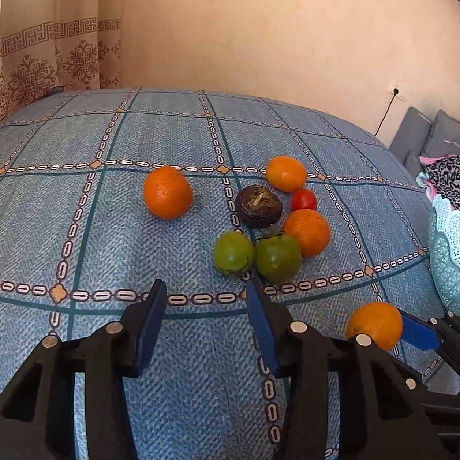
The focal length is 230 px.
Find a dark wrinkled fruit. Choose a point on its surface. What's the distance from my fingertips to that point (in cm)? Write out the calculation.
Where the fingertips would meet: pixel (206, 285), depth ≈ 13.1 cm
Dark wrinkled fruit: pixel (258, 206), depth ≈ 17.0 cm
Forward = object depth - fingertip depth = 17.0 - 13.1 = 3.9 cm
Right of the fingertips ≈ 4.0 cm
Down from the fingertips ≈ -5.1 cm
Straight-line distance = √(forward² + right² + down²) = √(3.9² + 4.0² + (-5.1)²) = 7.6 cm
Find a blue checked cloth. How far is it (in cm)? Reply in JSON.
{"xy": [62, 223], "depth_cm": 15.0}
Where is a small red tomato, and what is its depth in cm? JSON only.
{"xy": [304, 200], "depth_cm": 18.4}
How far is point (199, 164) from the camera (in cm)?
22.2
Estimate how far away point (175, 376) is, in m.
0.105
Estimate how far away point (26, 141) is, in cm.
20.7
